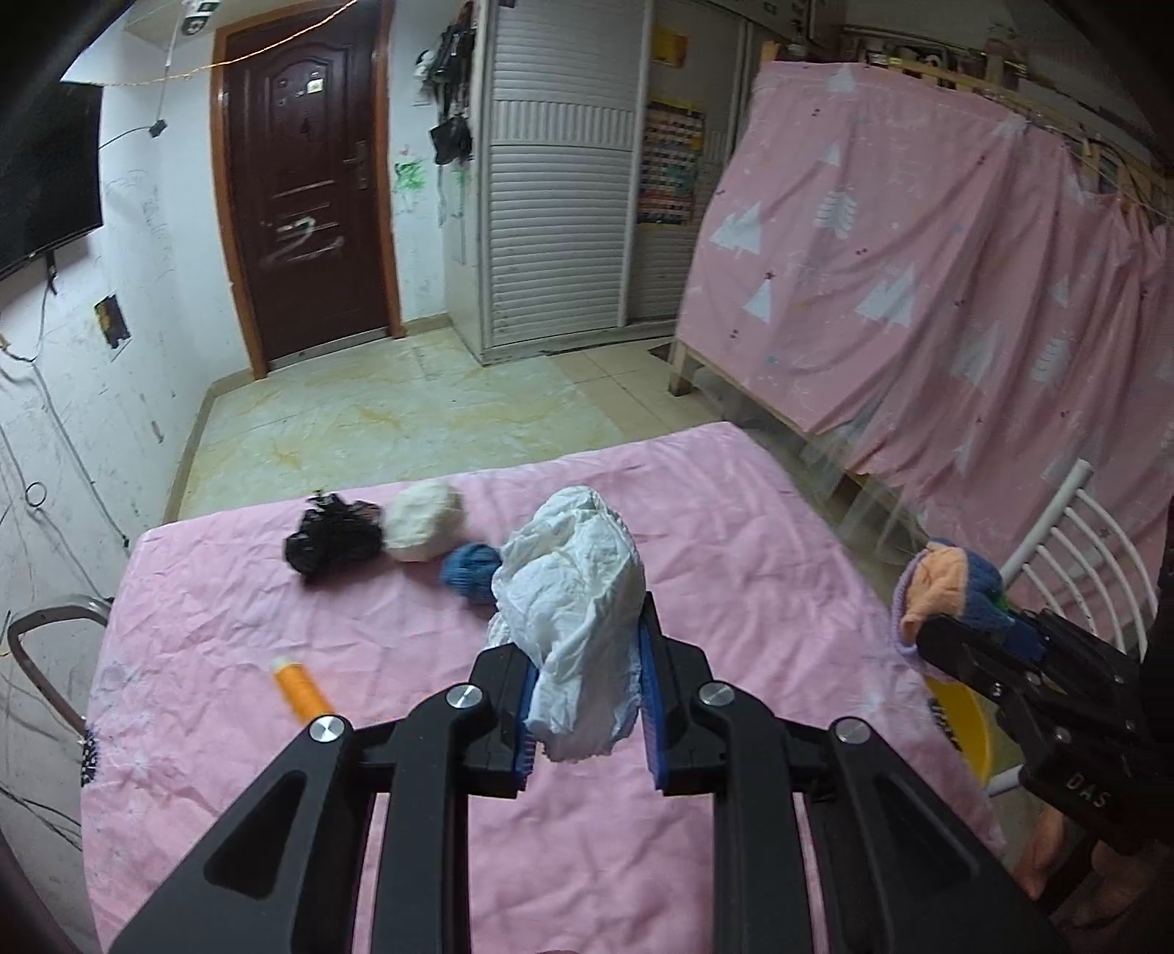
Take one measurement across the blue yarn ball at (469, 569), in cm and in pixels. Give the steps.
True span ≈ 3.4 cm
Edges: (465, 600), (474, 542)
Apparent span = √((474 - 465)² + (600 - 542)²) = 59 px
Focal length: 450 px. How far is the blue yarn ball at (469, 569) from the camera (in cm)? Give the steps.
Depth = focal length · true span / apparent span = 450 · 3.4 / 59 = 25.9 cm
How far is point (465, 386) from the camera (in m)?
1.864
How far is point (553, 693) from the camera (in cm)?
8.0
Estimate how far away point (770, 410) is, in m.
1.454
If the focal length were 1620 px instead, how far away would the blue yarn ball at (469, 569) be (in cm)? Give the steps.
Depth = focal length · true span / apparent span = 1620 · 3.4 / 59 = 93.4 cm
